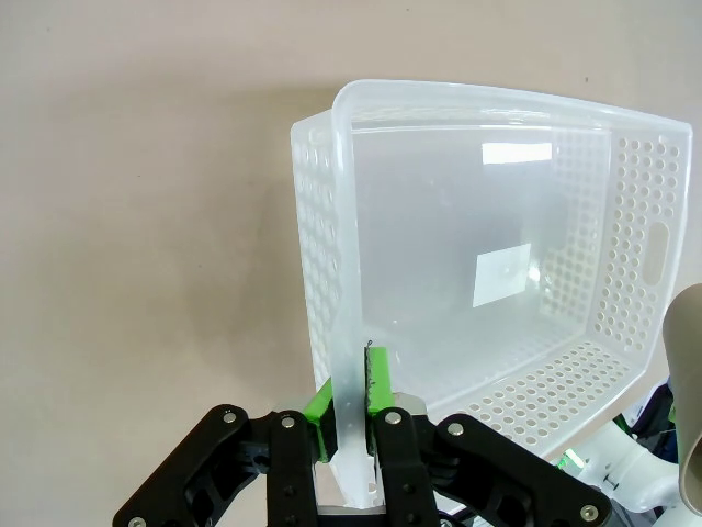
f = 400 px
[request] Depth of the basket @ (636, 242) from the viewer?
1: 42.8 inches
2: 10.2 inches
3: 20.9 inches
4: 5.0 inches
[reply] 2
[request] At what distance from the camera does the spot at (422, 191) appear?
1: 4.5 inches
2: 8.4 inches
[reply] 2
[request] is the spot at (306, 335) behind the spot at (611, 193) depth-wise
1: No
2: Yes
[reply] 1
